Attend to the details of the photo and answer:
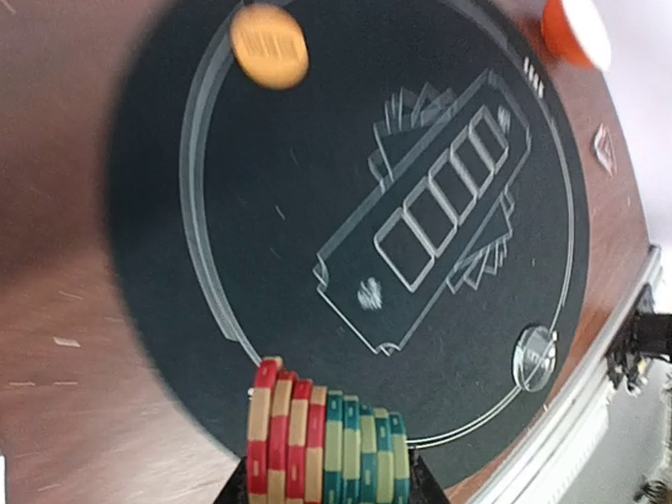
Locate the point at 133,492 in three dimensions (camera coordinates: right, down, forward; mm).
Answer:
(-113, 133, 184)

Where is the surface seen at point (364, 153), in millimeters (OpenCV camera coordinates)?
(19, -65, 270)

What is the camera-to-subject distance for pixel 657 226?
1.843 ft

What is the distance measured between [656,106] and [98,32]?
70.5cm

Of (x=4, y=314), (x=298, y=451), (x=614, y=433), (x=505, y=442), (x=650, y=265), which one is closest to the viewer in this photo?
(x=298, y=451)

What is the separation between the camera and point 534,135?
14.92 inches

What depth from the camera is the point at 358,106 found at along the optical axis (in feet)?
0.885

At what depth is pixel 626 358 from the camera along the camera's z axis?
0.462 meters

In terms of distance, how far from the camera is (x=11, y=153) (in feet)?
0.538

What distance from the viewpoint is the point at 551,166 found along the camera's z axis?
0.392 metres

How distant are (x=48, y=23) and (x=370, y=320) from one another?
272mm

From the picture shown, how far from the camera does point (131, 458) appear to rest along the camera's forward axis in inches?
7.33

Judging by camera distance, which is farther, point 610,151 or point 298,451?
point 610,151

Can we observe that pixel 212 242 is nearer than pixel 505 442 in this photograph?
Yes

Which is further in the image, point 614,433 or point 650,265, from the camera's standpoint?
point 650,265

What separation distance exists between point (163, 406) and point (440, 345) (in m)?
0.197

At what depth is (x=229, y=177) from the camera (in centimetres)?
22.3

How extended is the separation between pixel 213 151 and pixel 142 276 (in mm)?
79

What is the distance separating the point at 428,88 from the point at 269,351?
0.229m

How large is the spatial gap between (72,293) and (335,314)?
0.500 feet

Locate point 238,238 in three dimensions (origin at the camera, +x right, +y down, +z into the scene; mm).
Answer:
(-54, -8, 224)

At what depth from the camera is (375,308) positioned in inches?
10.52

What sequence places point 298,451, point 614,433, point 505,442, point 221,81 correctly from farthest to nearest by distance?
1. point 614,433
2. point 505,442
3. point 221,81
4. point 298,451
